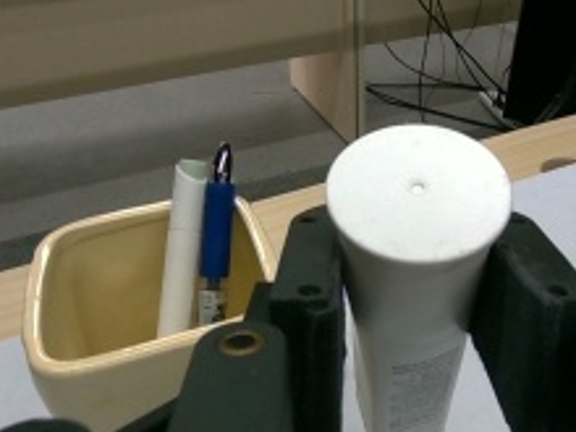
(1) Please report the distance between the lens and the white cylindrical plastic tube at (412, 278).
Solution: 3.3 inches or so.
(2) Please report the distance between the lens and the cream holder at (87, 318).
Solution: 9.8 inches or so.
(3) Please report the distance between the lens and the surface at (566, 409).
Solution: 2.9 inches or so.
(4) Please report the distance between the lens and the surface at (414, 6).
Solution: 65.5 inches or so.
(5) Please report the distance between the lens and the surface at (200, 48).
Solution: 62.8 inches or so.
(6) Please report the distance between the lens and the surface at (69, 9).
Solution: 57.2 inches or so.
